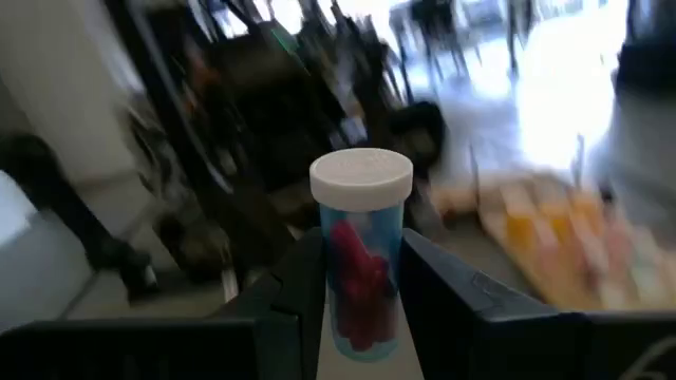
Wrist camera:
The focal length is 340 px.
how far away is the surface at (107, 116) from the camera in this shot 3.33m
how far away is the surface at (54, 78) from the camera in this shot 3.15m
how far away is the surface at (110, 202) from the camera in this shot 2.77m
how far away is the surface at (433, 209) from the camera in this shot 0.80m
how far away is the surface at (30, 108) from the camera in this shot 3.23m
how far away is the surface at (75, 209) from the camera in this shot 0.72m
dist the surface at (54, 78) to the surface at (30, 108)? 0.40m
